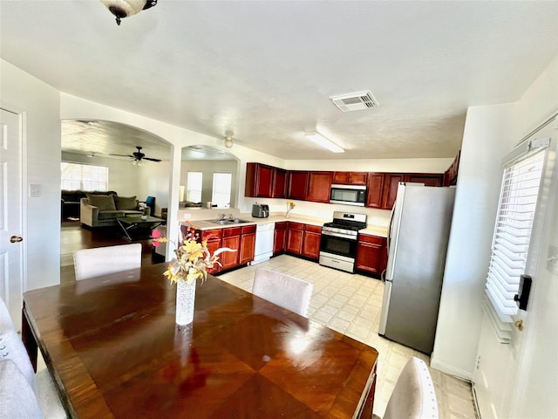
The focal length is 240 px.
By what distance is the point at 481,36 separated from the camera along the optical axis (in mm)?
1154

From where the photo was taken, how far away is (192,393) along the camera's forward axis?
82 centimetres

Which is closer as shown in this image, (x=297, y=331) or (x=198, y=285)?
(x=297, y=331)

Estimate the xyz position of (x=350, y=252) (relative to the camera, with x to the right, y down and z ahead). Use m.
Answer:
(1.35, 0.82, 4.48)

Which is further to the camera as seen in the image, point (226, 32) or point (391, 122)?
point (391, 122)

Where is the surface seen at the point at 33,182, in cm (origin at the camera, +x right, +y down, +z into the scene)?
(-227, -25, 218)

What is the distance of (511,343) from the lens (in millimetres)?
1345

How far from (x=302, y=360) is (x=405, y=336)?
77.8 inches

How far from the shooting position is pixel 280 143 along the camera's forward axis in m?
4.05

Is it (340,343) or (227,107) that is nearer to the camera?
(340,343)

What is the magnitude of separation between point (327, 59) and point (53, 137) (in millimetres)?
2678

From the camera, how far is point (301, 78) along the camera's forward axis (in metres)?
1.71

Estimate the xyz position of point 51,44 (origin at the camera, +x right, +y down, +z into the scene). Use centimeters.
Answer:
(-148, -107, 153)

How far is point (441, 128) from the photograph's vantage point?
2.62 metres

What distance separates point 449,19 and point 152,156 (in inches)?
321

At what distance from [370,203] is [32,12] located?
185 inches

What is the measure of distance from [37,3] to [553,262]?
2.76 m

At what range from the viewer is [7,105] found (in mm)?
1866

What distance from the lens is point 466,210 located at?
1986 mm

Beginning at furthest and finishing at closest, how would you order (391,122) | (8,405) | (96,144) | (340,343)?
(96,144)
(391,122)
(340,343)
(8,405)

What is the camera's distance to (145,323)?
1195 millimetres

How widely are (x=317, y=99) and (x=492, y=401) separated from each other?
8.08 feet

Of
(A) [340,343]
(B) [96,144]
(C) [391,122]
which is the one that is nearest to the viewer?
(A) [340,343]
